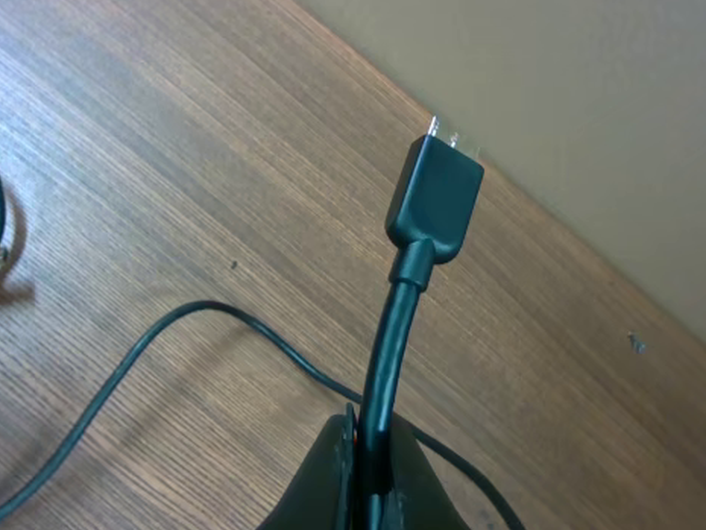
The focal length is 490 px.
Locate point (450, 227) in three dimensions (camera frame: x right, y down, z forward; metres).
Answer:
(0.020, -0.008, 0.098)

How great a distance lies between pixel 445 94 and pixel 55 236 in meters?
0.339

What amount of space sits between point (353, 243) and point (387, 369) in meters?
0.287

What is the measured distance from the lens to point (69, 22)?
0.366 meters

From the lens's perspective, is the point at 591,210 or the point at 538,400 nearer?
the point at 538,400

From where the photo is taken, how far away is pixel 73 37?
36.2 cm

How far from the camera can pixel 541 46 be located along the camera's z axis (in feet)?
1.249

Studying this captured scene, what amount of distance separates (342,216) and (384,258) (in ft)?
0.153

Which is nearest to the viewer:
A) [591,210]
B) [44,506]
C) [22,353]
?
[44,506]

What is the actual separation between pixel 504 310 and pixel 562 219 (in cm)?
13.6

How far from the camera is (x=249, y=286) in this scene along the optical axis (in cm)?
33.2

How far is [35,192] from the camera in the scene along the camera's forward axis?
0.307 m

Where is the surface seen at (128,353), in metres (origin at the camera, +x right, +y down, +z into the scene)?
(-0.129, 0.051, 0.287)

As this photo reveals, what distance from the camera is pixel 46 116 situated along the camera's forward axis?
1.081 ft

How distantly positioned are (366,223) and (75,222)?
7.87 inches

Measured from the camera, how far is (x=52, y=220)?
303 mm

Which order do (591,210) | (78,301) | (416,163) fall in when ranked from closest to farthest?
(416,163) < (78,301) < (591,210)

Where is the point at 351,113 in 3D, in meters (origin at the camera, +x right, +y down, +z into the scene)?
(-0.001, -0.134, 0.433)

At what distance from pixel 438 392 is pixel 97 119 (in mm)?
304

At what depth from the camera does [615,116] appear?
38.4 centimetres

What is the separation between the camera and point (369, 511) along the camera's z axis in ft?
0.276

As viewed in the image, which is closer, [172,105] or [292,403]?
[292,403]
